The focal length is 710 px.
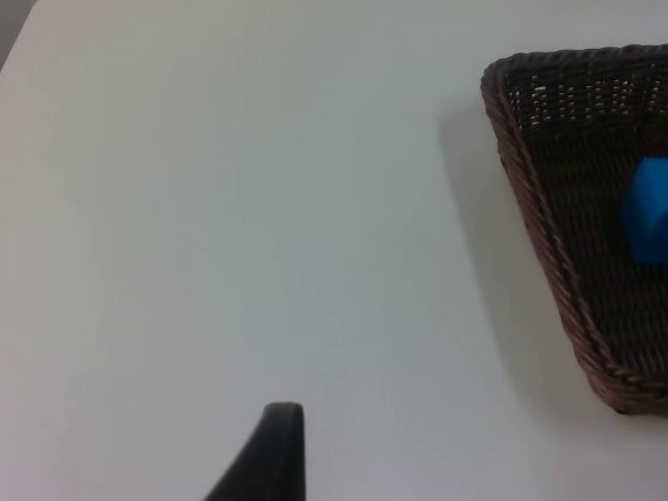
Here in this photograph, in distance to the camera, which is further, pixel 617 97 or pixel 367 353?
pixel 617 97

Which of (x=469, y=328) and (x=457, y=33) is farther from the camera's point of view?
(x=457, y=33)

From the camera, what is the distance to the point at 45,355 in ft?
1.51

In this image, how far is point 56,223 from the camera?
0.53 metres

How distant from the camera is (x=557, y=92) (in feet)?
1.82

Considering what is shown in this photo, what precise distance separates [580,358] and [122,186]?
0.36 metres

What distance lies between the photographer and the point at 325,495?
401 millimetres

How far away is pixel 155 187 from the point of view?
558 millimetres

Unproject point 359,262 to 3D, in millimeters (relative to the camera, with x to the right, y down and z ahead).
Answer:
(18, 8, 508)

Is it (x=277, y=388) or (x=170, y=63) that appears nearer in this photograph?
(x=277, y=388)

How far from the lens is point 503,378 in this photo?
0.45 metres

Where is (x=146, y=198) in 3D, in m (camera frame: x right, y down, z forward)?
(-0.145, -0.040, 0.551)

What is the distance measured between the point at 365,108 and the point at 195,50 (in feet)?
0.59

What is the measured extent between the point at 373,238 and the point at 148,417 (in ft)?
0.66

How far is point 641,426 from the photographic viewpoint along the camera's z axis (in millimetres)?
427

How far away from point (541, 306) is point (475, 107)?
0.21m

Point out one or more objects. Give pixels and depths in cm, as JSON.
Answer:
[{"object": "large blue block", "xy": [659, 212], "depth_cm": 45.1}, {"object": "basket", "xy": [551, 255], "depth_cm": 42.3}]

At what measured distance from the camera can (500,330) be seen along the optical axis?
46.9cm
